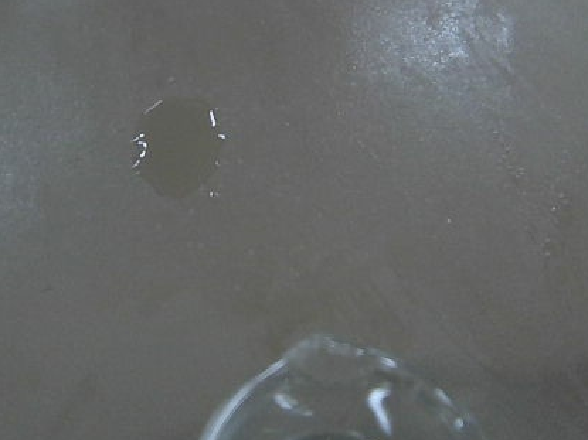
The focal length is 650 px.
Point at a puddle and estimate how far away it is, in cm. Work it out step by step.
Position in the image: (179, 139)
Edge pixels: (138, 148), (220, 148)
Size in pixels = 220 - 138 = 82 px
Actual size ≈ 3.4 cm
Distance = focal length × actual size / size in pixels = 650 × 3.4 / 82 = 27.0 cm
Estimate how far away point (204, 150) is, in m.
0.26
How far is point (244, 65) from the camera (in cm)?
29.0
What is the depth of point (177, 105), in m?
0.28
